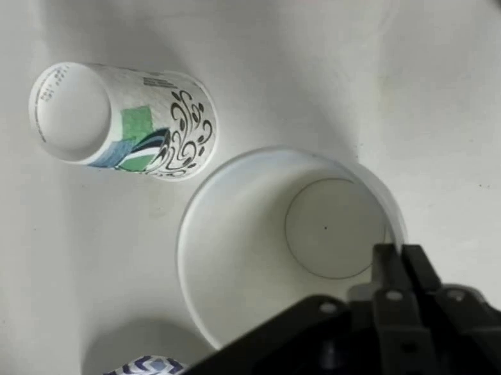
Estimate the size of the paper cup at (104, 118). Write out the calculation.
Real size ≈ 12.8 cm
Endpoints: (29, 111), (216, 130)
Size in the image = sqrt((216 - 29)^2 + (130 - 111)^2) = 188 px
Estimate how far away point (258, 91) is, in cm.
36.6
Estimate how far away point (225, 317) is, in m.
0.211
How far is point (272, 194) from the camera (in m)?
0.241
